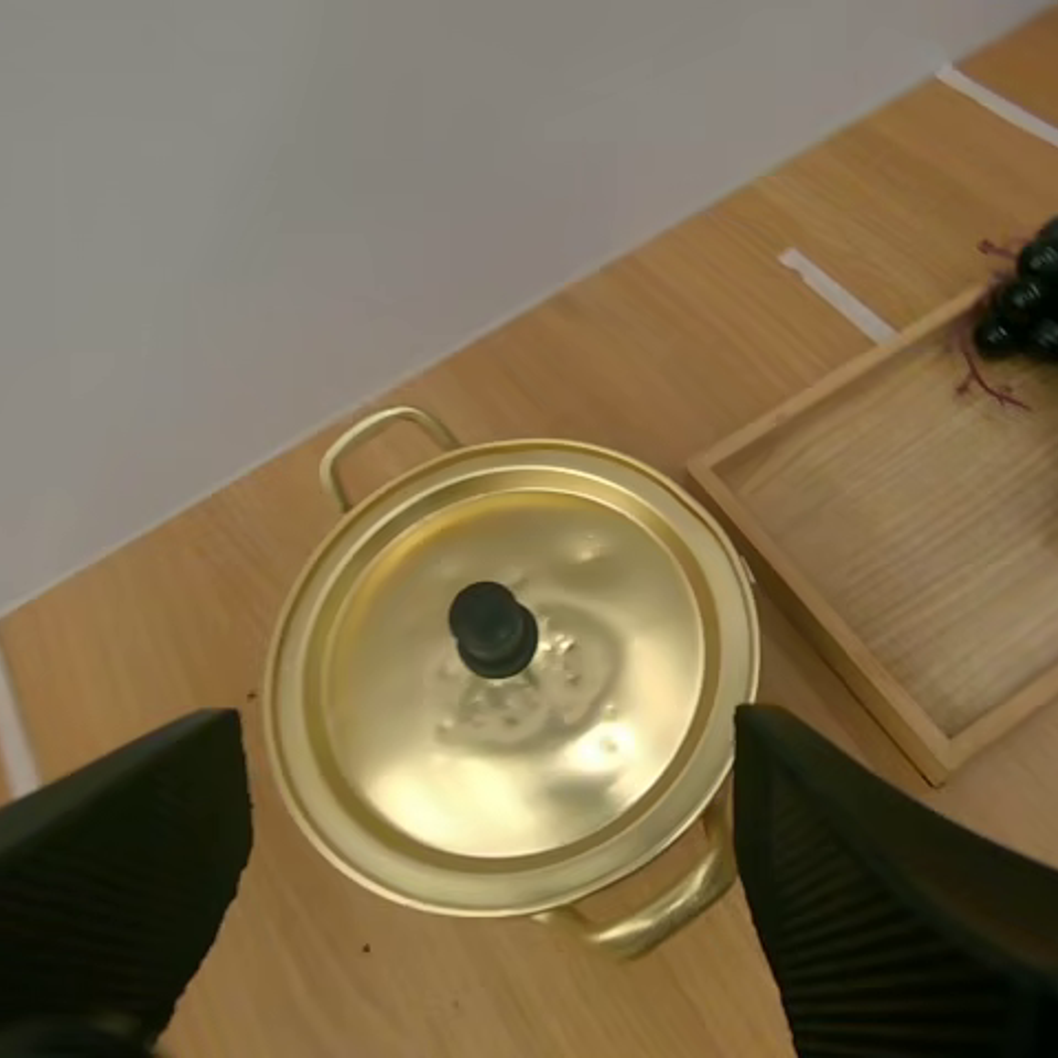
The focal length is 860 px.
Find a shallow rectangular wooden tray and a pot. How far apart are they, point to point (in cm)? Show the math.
Shallow rectangular wooden tray: pixel (913, 519), depth ≈ 36.1 cm
Pot: pixel (512, 666), depth ≈ 27.8 cm
Gap across the image ≈ 17.0 cm
Depth gap = 36.1 - 27.8 = 8.3 cm
Straight-line distance = sqrt(gap across the image^2 + depth gap^2) = sqrt(17.0^2 + 8.3^2) = 18.9 cm
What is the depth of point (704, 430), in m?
0.409
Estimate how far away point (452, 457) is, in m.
0.332
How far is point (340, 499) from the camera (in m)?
0.330
